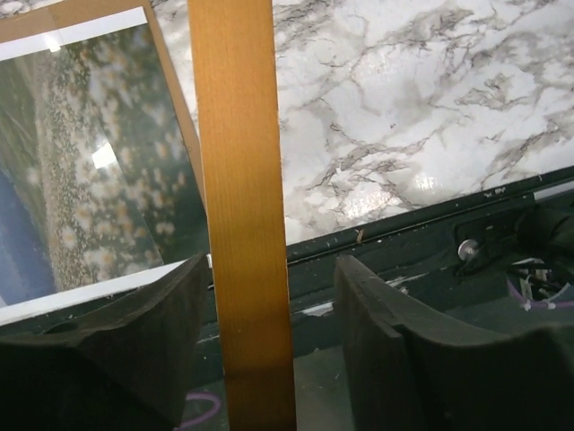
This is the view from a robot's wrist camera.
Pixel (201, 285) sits 132 mm from the camera.
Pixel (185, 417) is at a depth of 473 mm.
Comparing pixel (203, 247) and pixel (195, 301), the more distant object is pixel (203, 247).
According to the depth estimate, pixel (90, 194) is 408 mm from the camera.
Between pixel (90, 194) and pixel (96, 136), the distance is 68 mm.
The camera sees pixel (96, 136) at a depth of 396 mm.
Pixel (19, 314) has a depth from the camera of 430 mm.
